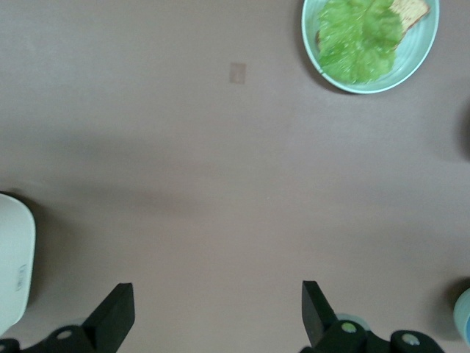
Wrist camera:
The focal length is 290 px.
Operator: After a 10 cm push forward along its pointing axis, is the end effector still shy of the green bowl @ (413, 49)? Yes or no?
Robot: Yes
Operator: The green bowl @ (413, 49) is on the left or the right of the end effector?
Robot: Right
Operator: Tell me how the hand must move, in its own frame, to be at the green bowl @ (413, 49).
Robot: Right 27.0 cm, up 23.1 cm and forward 27.3 cm
